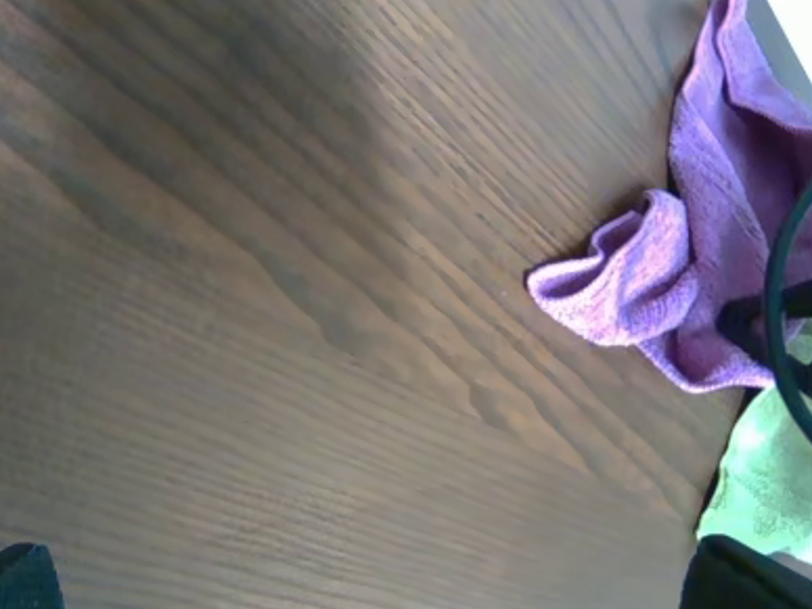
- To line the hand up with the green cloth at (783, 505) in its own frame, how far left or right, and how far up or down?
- The alignment correction needed for the green cloth at (783, 505) in the gripper frame is 27.2 cm to the right and 21.8 cm down.
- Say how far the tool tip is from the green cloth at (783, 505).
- I estimate 44.1 cm.
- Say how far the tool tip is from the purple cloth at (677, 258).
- I estimate 31.8 cm.
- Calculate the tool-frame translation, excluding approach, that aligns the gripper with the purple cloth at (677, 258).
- Go 16.6 cm to the right and 5.0 cm down.
